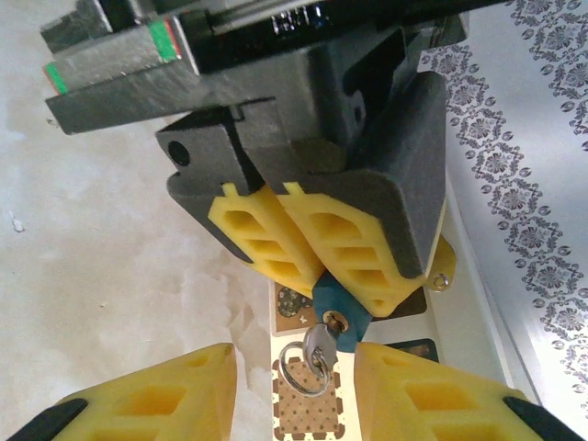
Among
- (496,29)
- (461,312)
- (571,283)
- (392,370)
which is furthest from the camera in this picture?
(496,29)

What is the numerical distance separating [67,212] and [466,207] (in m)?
0.552

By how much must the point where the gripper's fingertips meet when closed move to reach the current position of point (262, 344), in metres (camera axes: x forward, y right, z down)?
(0.119, -0.019, 0.035)

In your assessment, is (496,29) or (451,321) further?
(496,29)

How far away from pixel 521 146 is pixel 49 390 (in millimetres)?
595

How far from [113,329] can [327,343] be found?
0.365 feet

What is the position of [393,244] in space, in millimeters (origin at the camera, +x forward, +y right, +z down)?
(75, 21, 4)

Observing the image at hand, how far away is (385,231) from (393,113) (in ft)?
0.082

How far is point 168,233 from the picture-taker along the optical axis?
198mm

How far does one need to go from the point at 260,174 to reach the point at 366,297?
0.169ft

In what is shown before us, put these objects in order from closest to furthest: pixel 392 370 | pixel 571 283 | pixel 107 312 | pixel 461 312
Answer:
1. pixel 392 370
2. pixel 461 312
3. pixel 107 312
4. pixel 571 283

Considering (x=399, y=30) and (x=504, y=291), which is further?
(x=504, y=291)

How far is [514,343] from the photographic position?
53.0 cm

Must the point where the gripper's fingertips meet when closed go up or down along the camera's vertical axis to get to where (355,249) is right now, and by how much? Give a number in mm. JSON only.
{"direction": "up", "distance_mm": 29}

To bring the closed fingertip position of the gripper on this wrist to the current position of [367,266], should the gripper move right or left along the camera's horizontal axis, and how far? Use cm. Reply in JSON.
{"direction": "right", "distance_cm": 1.7}

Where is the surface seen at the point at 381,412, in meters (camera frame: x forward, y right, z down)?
(0.070, 0.017, 0.037)

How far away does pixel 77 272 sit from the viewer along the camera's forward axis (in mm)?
159

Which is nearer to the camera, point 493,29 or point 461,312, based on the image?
point 461,312

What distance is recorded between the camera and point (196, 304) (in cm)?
19.3

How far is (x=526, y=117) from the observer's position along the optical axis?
512 mm

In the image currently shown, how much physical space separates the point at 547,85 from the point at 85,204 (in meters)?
0.583

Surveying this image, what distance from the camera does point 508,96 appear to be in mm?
525

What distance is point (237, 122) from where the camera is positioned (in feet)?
0.198

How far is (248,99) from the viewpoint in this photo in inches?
2.21

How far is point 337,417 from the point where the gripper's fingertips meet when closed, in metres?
0.038

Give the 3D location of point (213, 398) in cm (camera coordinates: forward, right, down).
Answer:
(6.9, -1.5, 3.3)

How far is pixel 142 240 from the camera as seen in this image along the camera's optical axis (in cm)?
18.6
